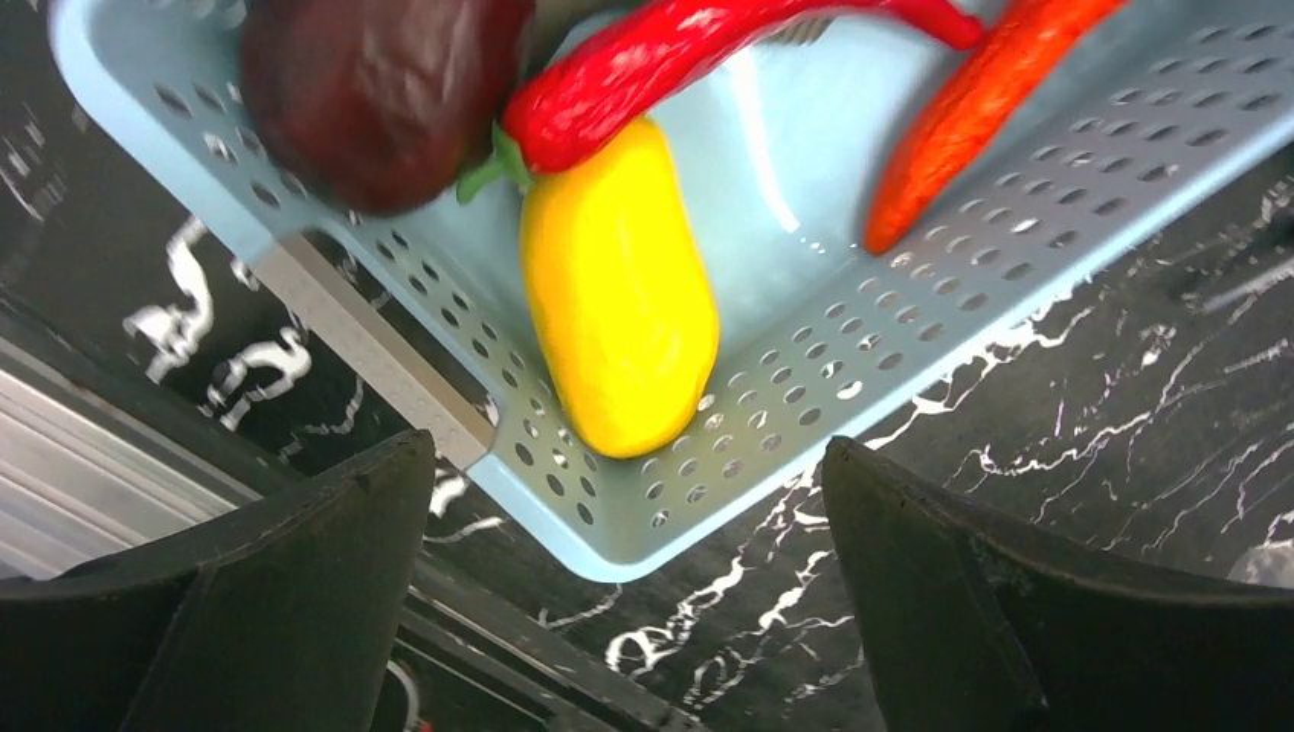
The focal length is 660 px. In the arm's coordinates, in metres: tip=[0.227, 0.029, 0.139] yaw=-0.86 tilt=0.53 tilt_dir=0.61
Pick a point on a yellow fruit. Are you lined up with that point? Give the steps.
Yellow fruit: pixel (612, 270)
Spot straight below the gripper: (614, 352)
Error right in the picture ≈ 0.000 m
Error up in the picture ≈ 0.026 m
Picture right, in the arm's axes = (cos(yaw), sin(yaw)) = (cos(-0.86), sin(-0.86)) = (0.652, -0.758)
Picture up, in the arm's axes = (-sin(yaw), cos(yaw)) = (0.758, 0.652)
Move = error right × picture right + error up × picture up = 0.000 × (0.652, -0.758) + 0.026 × (0.758, 0.652) = (0.020, 0.017) m
Target = tip + move = (0.227, 0.029) + (0.020, 0.017) = (0.247, 0.046) m
Distance to move = √(0.020² + 0.017²) = 0.026 m
Lined up (within 0.02 m)? 0.026 ≥ 0.02, so no
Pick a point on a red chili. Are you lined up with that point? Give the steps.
Red chili: pixel (649, 54)
Spot straight below the gripper: (614, 352)
Error right in the picture ≈ 0.010 m
Error up in the picture ≈ 0.088 m
Picture right, in the arm's axes = (cos(yaw), sin(yaw)) = (cos(-0.86), sin(-0.86)) = (0.652, -0.758)
Picture up, in the arm's axes = (-sin(yaw), cos(yaw)) = (0.758, 0.652)
Move = error right × picture right + error up × picture up = 0.010 × (0.652, -0.758) + 0.088 × (0.758, 0.652) = (0.073, 0.050) m
Target = tip + move = (0.227, 0.029) + (0.073, 0.050) = (0.300, 0.079) m
Distance to move = √(0.073² + 0.050²) = 0.088 m
Lined up (within 0.02 m)? 0.088 ≥ 0.02, so no
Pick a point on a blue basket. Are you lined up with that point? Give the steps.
Blue basket: pixel (1162, 110)
Spot straight below the gripper: (614, 352)
Error right in the picture ≈ 0.165 m
Error up in the picture ≈ 0.075 m
Picture right, in the arm's axes = (cos(yaw), sin(yaw)) = (cos(-0.86), sin(-0.86)) = (0.652, -0.758)
Picture up, in the arm's axes = (-sin(yaw), cos(yaw)) = (0.758, 0.652)
Move = error right × picture right + error up × picture up = 0.165 × (0.652, -0.758) + 0.075 × (0.758, 0.652) = (0.164, -0.076) m
Target = tip + move = (0.227, 0.029) + (0.164, -0.076) = (0.391, -0.047) m
Distance to move = √(0.164² + (-0.076)²) = 0.181 m
Lined up (within 0.02 m)? 0.181 ≥ 0.02, so no
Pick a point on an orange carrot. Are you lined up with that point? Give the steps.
Orange carrot: pixel (954, 138)
Spot straight below the gripper: (614, 352)
Error right in the picture ≈ 0.113 m
Error up in the picture ≈ 0.067 m
Picture right, in the arm's axes = (cos(yaw), sin(yaw)) = (cos(-0.86), sin(-0.86)) = (0.652, -0.758)
Picture up, in the arm's axes = (-sin(yaw), cos(yaw)) = (0.758, 0.652)
Move = error right × picture right + error up × picture up = 0.113 × (0.652, -0.758) + 0.067 × (0.758, 0.652) = (0.124, -0.042) m
Target = tip + move = (0.227, 0.029) + (0.124, -0.042) = (0.351, -0.013) m
Distance to move = √(0.124² + (-0.042)²) = 0.131 m
Lined up (within 0.02 m)? 0.131 ≥ 0.02, so no
